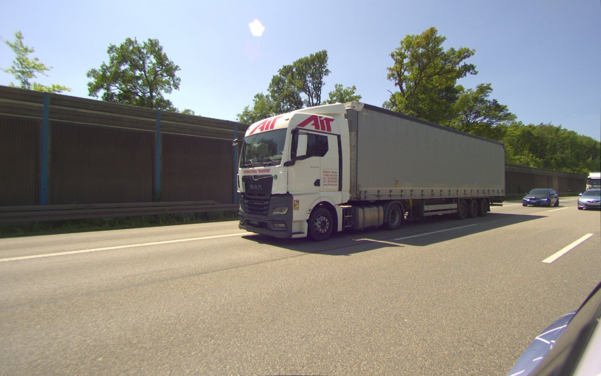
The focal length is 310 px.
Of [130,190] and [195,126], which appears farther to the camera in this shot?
[195,126]

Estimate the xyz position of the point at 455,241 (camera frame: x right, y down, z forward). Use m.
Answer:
(4.37, 1.50, 8.55)

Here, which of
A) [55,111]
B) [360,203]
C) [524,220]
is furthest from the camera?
[524,220]

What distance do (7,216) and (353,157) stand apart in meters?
11.0

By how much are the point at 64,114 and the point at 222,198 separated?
291 inches

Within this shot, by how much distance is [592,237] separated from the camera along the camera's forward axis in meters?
9.22

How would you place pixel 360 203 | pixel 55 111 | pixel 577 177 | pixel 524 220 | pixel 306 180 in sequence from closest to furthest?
pixel 306 180, pixel 360 203, pixel 55 111, pixel 524 220, pixel 577 177

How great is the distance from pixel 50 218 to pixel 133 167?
3706 mm

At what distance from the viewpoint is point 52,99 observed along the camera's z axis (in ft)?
38.8

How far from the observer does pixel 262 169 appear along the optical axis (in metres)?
8.73

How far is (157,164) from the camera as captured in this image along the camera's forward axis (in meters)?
14.2

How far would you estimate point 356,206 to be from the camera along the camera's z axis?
9714 mm

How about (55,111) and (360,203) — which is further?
(55,111)

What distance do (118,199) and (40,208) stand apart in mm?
2808

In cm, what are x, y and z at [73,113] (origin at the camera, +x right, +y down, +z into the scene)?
(-880, -267, 1226)

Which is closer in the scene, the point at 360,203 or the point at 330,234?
the point at 330,234

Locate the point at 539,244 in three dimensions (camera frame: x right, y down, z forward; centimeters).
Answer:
(629, 150, 806)

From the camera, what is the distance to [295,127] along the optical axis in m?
8.13

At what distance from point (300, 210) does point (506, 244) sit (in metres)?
5.39

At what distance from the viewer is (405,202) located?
40.7ft

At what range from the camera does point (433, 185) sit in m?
12.6

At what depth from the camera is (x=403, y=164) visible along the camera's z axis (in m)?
11.1

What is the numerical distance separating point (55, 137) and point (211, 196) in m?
6.65
